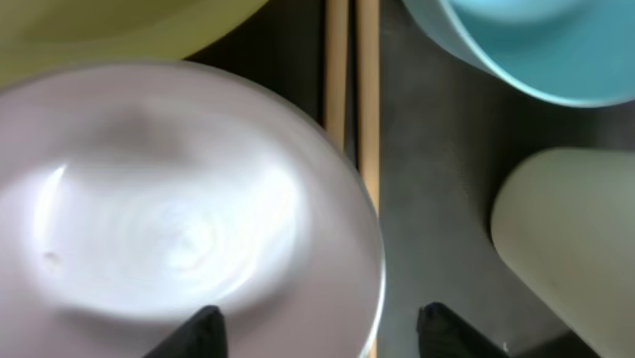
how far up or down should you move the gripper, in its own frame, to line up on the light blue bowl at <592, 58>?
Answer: 2.0 in up
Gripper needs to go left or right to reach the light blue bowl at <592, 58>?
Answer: right
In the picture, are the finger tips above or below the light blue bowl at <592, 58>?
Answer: below
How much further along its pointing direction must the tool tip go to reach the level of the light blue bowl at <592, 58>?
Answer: ~2.6 in
